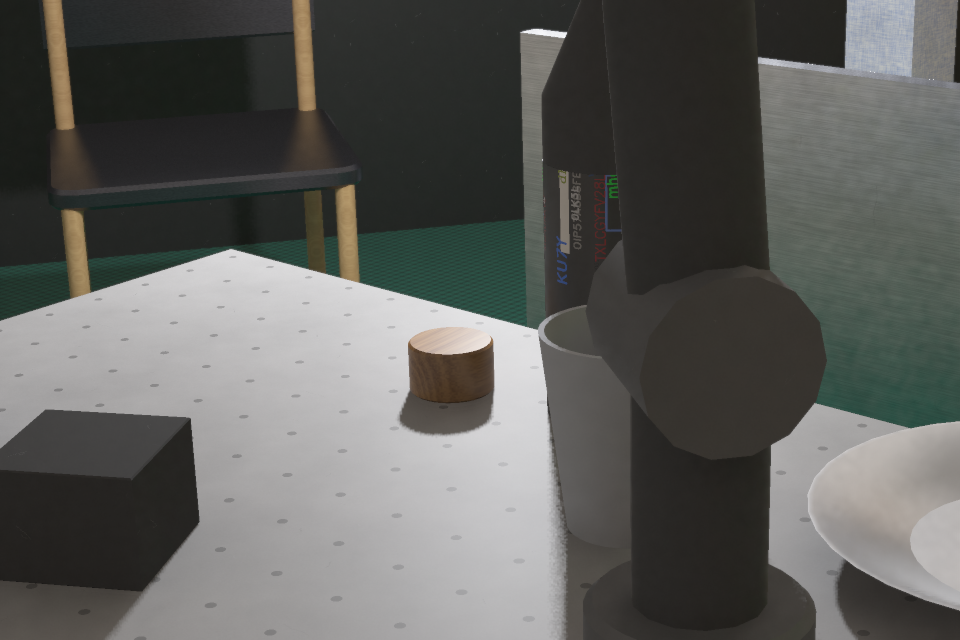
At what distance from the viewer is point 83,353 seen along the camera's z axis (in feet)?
3.907

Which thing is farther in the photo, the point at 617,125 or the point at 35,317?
the point at 35,317

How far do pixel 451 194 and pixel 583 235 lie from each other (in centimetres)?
293.4

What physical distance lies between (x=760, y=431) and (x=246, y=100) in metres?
3.148

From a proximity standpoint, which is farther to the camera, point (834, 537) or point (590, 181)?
point (590, 181)

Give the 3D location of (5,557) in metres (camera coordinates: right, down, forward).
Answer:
(-0.227, 0.113, 0.884)

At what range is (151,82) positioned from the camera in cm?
371.4

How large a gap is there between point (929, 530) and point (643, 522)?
0.707 ft

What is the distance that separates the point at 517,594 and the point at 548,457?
160 millimetres

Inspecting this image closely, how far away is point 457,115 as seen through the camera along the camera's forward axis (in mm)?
3877

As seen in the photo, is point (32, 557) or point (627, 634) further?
point (32, 557)

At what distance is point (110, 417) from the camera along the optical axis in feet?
3.043

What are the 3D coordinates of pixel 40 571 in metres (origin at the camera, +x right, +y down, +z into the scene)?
(-0.210, 0.120, 0.882)

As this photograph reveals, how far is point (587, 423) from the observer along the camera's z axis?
2.881 feet

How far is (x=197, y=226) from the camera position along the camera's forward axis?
3.828 meters

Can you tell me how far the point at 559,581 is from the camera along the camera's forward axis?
0.872 metres

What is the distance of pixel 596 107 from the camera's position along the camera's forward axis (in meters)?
0.979
